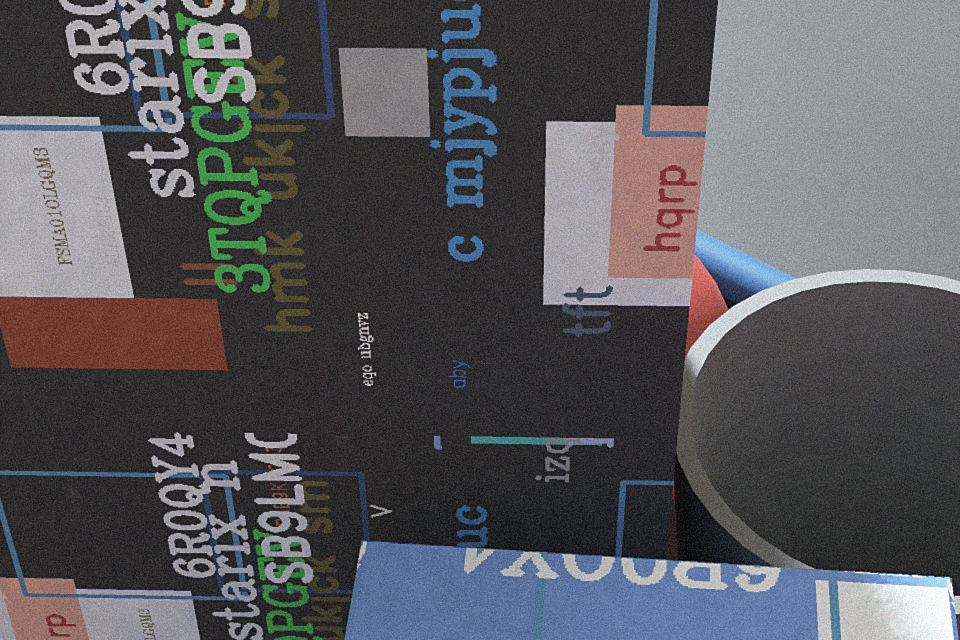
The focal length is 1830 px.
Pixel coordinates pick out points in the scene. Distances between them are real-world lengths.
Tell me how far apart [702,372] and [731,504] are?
0.040 metres

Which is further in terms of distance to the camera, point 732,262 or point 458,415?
point 732,262

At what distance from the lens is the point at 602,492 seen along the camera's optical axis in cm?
24.8

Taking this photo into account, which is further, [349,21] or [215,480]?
[215,480]

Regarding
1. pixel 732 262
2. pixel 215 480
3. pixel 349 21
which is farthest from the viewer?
pixel 732 262

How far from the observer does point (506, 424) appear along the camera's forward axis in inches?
9.42

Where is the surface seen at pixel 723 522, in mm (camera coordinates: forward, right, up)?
(264, 35, -29)

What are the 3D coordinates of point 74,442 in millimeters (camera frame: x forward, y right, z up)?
(244, -54, -16)

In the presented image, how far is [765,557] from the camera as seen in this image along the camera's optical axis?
0.259 meters

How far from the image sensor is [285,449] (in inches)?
9.61

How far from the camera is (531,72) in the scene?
20.0cm

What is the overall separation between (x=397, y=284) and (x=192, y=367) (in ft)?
0.101

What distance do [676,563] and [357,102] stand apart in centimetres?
7.3

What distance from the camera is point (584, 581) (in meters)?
0.230

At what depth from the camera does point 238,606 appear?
0.268m

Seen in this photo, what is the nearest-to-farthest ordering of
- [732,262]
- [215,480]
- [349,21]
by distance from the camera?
[349,21], [215,480], [732,262]

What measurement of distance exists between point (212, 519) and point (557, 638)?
0.187 feet

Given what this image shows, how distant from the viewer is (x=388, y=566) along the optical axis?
232 mm

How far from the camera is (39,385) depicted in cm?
23.7

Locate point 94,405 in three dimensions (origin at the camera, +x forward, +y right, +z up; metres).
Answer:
(0.239, -0.050, -0.011)

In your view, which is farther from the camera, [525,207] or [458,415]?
[458,415]

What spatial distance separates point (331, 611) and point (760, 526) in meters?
0.095
